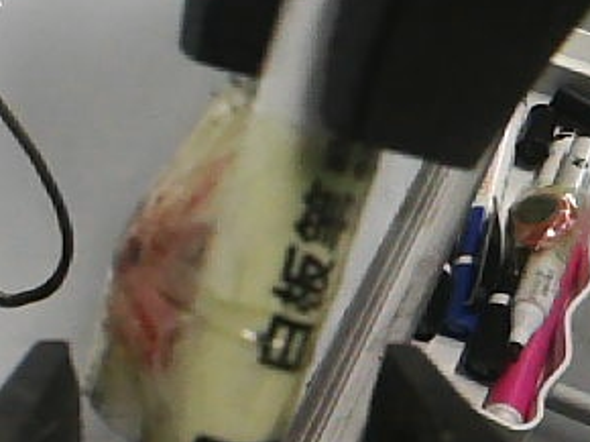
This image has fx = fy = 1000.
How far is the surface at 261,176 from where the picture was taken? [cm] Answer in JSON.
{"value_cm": 8.7}
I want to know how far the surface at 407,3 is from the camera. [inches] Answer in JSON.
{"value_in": 3.6}
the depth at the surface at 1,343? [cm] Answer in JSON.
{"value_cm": 19.3}
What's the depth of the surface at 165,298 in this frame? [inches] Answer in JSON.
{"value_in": 3.7}
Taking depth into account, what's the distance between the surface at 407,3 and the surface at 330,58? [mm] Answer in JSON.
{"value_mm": 9}
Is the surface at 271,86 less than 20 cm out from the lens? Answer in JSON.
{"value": true}
